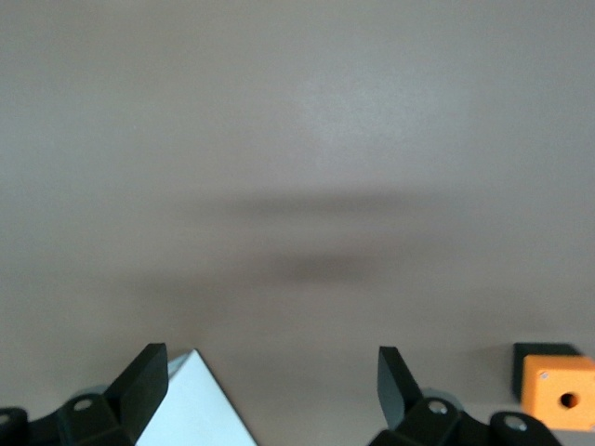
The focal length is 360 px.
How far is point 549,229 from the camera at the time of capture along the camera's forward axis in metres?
0.44

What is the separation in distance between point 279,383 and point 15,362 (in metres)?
0.45

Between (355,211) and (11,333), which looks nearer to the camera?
(355,211)

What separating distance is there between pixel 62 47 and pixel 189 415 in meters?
0.51

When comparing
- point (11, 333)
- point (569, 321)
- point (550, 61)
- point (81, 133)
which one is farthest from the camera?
point (11, 333)

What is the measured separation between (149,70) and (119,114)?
0.07 m

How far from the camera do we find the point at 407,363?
50.3 centimetres

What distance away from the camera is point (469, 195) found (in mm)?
447

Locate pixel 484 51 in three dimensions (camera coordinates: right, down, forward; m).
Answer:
(0.214, -0.200, 0.412)

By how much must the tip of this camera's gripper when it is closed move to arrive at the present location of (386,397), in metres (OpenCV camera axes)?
(0.043, 0.004, -0.032)

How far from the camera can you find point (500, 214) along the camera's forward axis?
0.45 metres

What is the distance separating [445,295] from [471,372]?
0.390 ft

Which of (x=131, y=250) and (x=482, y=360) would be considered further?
(x=131, y=250)

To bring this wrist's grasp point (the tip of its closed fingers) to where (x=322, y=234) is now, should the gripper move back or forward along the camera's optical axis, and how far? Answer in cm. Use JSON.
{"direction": "forward", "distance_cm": 31.8}

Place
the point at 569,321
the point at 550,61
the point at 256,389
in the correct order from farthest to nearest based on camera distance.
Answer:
1. the point at 256,389
2. the point at 569,321
3. the point at 550,61

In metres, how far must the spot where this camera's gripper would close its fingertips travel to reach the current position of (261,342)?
0.38

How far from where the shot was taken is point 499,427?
0.10 meters

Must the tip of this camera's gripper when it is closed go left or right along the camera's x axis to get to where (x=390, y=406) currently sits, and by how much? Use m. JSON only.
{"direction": "right", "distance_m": 0.044}

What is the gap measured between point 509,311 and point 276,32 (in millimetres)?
465

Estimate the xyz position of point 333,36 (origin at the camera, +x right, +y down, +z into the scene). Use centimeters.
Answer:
(4.0, -22.6, 43.0)

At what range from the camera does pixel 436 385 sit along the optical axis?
50.4cm

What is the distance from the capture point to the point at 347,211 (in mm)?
471

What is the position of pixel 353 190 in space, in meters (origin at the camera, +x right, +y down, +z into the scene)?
(0.069, -0.044, 0.464)

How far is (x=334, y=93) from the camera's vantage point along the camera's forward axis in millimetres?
444

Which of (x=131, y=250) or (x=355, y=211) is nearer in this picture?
(x=355, y=211)

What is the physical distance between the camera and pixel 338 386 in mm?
525

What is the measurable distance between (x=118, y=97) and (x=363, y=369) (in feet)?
1.66
